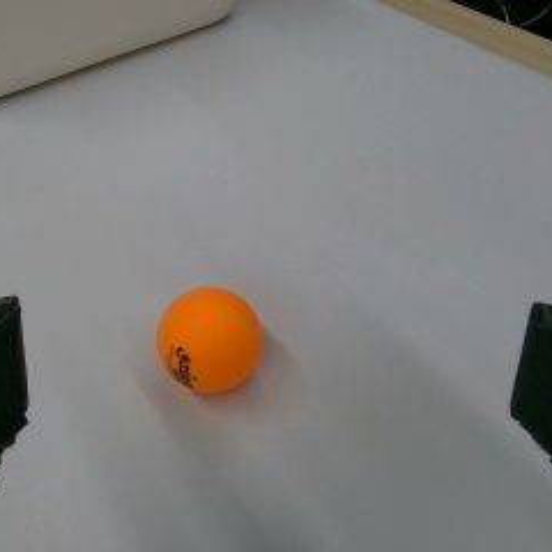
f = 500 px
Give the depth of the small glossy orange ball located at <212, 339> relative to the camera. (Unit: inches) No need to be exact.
About 7 inches.

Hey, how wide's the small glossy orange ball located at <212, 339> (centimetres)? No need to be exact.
About 4 centimetres.

